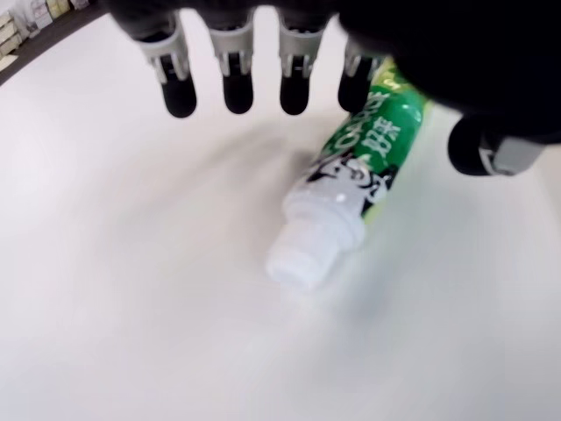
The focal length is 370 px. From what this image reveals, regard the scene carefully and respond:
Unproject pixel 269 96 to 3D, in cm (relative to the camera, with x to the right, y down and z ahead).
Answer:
(-0.6, -7.7, 23.6)

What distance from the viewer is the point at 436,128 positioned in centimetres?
20.3

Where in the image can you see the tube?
(363, 154)

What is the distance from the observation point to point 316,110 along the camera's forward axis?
0.724 ft

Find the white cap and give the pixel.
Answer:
(308, 246)

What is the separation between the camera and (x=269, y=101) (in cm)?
23.3

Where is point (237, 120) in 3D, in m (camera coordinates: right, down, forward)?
(-0.026, -0.058, 0.227)

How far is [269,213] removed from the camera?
0.590 ft

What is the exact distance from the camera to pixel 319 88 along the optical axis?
0.766ft

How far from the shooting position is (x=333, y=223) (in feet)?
0.404

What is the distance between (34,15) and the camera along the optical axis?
403.0 centimetres

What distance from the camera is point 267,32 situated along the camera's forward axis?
0.299 meters
